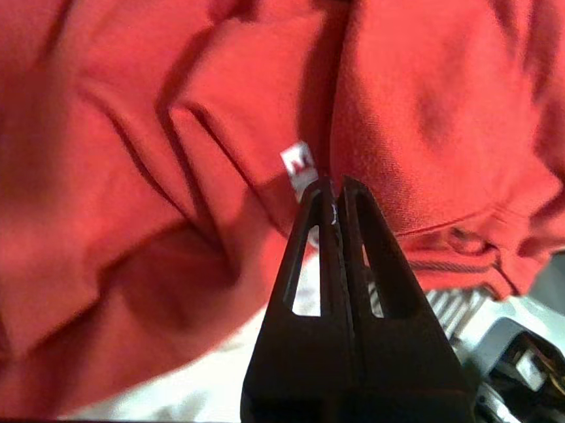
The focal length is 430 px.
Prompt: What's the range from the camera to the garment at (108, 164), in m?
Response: about 0.126 m

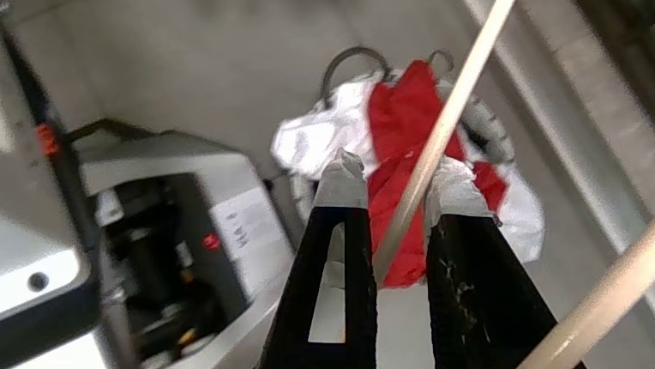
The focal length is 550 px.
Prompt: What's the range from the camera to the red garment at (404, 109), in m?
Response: about 0.904 m

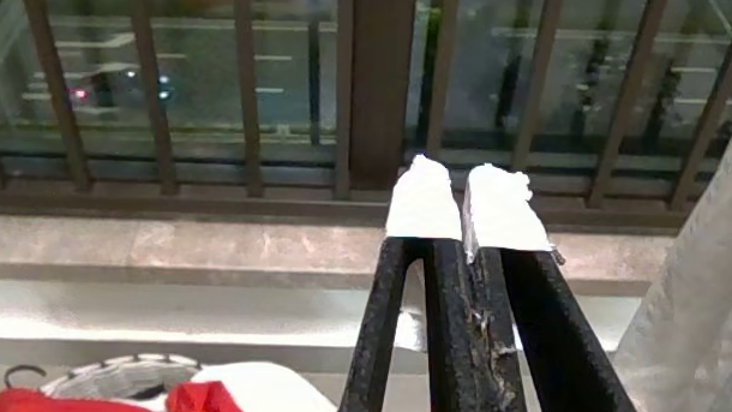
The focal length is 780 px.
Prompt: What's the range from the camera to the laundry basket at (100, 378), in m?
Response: about 0.934 m

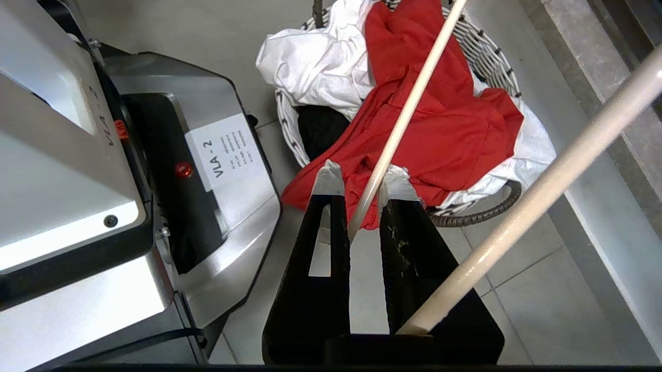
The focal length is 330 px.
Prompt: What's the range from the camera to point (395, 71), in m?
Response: about 0.461 m

